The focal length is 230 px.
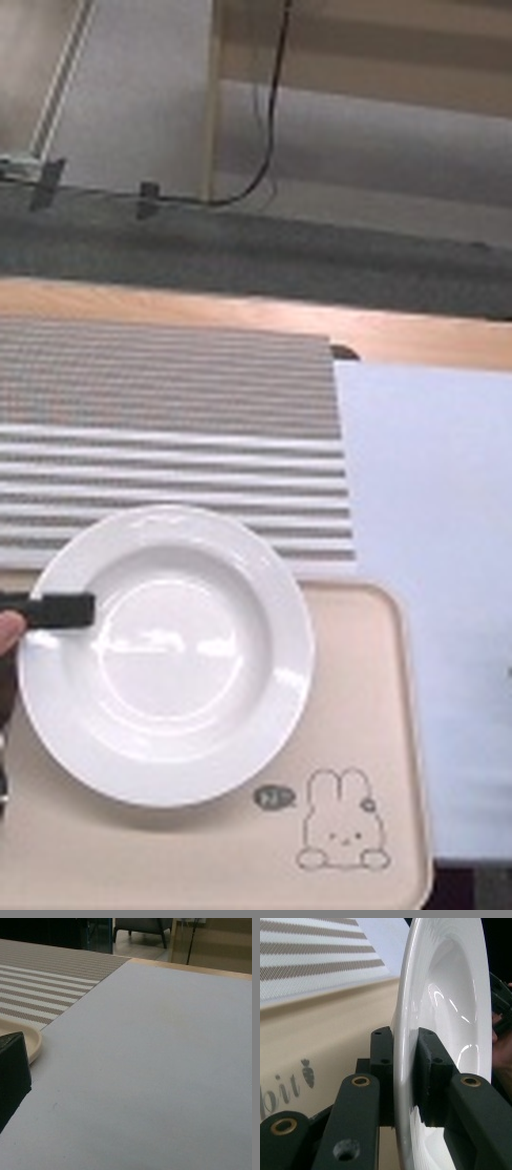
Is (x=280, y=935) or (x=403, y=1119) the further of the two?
(x=280, y=935)

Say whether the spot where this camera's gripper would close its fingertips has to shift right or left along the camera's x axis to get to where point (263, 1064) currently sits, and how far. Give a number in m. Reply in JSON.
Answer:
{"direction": "left", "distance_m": 0.079}

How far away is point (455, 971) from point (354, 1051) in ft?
0.345

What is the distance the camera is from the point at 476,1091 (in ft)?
0.228

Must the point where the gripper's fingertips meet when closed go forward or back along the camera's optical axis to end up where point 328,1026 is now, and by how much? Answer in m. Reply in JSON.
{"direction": "forward", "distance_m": 0.075}

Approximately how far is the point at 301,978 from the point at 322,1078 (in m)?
0.091

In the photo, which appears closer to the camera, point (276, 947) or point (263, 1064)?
point (263, 1064)

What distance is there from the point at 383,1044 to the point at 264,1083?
0.256ft

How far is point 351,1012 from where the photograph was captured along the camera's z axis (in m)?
0.218

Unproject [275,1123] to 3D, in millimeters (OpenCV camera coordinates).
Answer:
(-29, 21, 59)

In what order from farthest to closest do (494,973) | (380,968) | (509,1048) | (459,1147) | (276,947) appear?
(494,973) → (509,1048) → (380,968) → (276,947) → (459,1147)

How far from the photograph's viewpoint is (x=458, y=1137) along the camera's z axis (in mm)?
73

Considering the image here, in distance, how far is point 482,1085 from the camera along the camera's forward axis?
2.84 inches

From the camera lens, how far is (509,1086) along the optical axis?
0.493 meters

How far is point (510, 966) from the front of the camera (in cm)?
106.8

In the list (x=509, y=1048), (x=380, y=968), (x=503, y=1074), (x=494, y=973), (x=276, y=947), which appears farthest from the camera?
(x=494, y=973)

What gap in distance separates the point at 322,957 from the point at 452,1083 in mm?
204

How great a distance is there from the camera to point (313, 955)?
0.722ft

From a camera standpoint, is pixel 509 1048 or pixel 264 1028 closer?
pixel 264 1028

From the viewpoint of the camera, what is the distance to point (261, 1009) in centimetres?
13.6

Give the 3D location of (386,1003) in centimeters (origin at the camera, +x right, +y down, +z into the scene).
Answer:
(0.0, -4.9, 27.9)

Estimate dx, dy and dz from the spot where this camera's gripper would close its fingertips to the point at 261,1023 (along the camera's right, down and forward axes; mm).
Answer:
(-85, -15, 29)

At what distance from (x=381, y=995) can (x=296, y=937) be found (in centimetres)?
11.1

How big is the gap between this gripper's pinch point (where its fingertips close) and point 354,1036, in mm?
102

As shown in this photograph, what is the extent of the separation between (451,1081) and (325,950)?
21.7 cm

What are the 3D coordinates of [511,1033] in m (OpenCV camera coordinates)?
(0.240, -0.019, 0.442)

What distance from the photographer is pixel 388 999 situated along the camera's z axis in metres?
0.288
